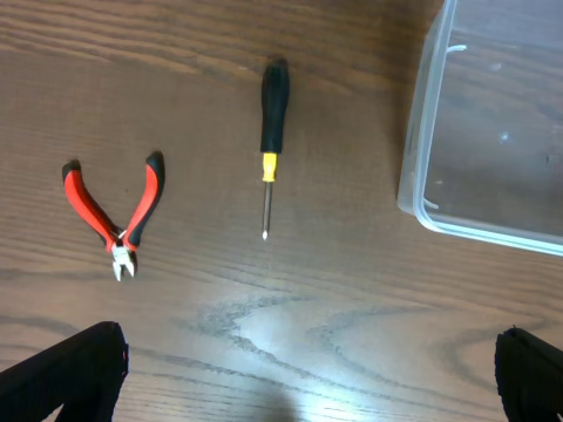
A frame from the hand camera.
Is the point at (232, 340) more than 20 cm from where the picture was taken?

yes

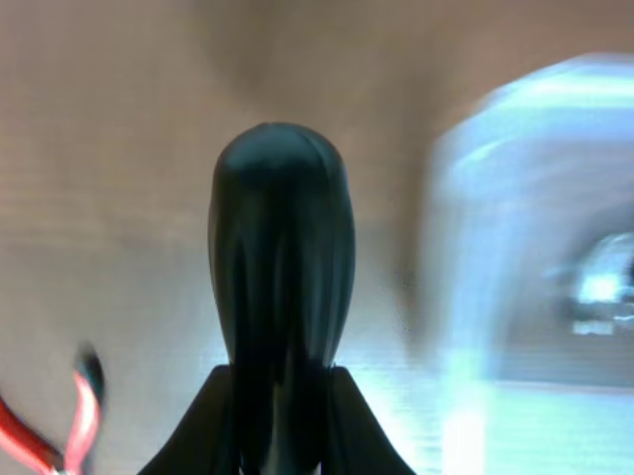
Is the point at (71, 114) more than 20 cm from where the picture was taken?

yes

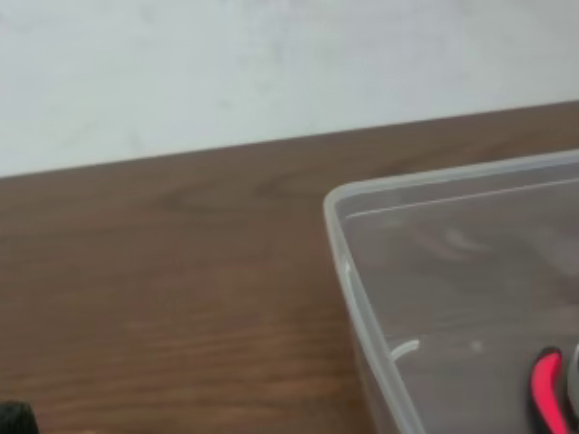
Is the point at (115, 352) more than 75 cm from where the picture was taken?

no

